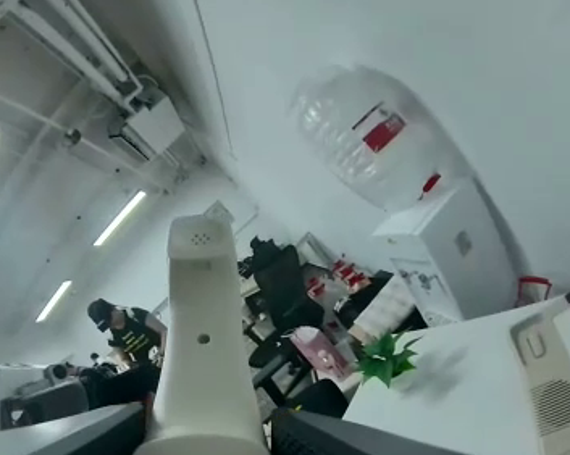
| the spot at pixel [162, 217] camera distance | 456.6 cm |
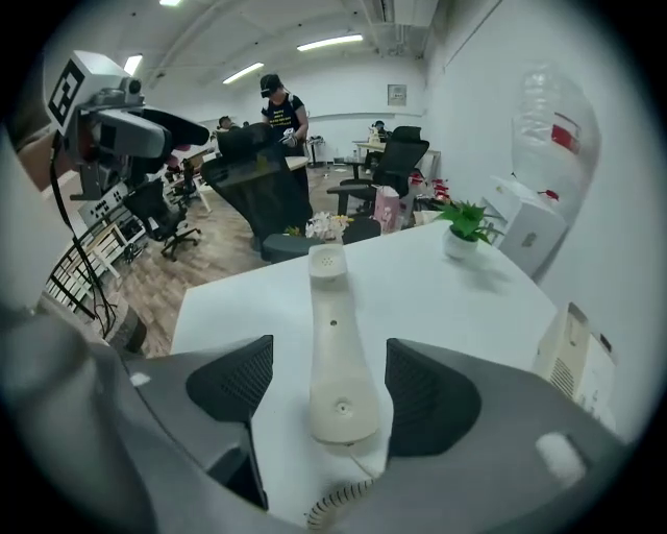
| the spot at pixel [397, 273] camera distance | 22.2 cm |
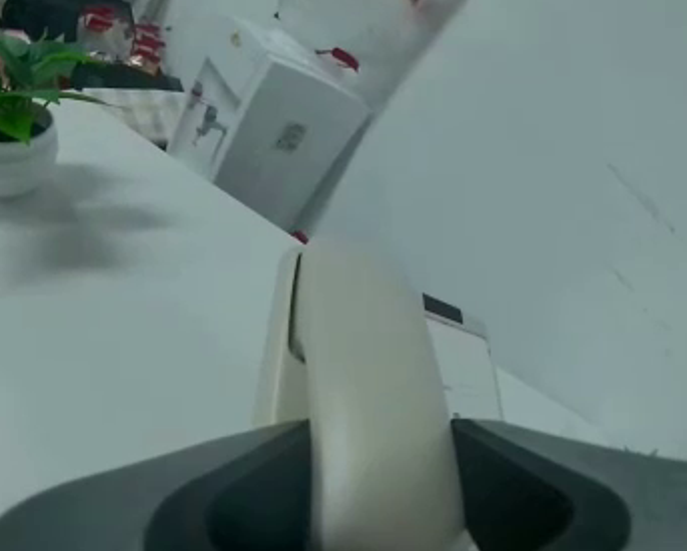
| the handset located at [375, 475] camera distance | 7.1 cm |
